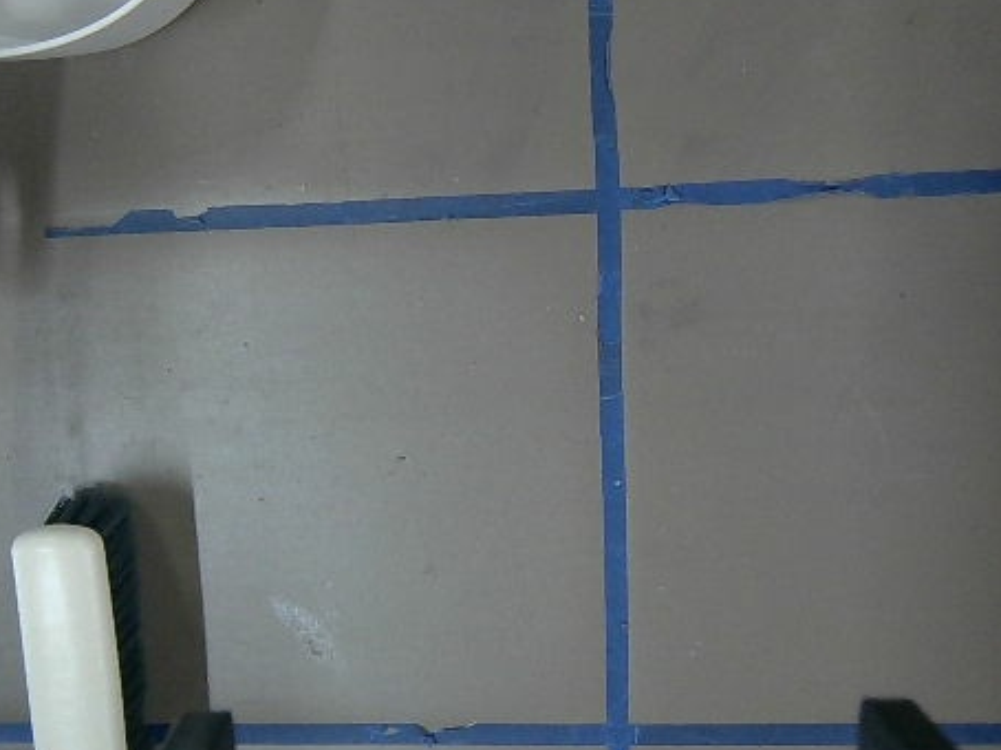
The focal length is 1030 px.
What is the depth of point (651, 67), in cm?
42.9
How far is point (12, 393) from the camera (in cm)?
46.9
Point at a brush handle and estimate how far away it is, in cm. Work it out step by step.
Location: (58, 559)
Edges: (27, 689), (117, 678)
Apparent span = √((117 − 27)² + (689 − 678)²) = 91 px
Actual span ≈ 3.7 cm
Depth = focal length × actual span / apparent span = 1030 × 3.7 / 91 = 41.9 cm
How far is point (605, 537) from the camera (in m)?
0.454
